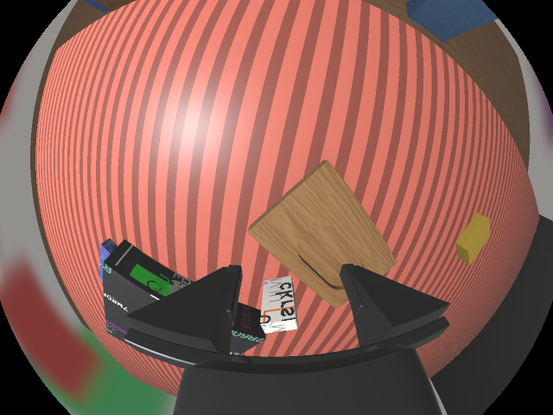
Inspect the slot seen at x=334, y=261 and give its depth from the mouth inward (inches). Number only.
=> 0.2
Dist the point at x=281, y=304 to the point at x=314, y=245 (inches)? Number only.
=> 2.1
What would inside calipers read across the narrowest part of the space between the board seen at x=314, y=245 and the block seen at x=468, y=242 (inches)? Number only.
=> 4.7
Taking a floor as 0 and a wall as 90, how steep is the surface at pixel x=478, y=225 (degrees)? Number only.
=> 89
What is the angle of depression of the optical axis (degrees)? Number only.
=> 73
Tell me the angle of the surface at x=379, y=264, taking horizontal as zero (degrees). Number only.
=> 0
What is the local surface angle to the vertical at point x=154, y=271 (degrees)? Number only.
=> 0
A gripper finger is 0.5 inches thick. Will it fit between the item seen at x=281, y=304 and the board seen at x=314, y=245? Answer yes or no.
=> no
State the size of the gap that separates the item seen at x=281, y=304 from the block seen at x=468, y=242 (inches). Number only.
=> 8.6
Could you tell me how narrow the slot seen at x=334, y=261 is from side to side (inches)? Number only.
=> 1.4
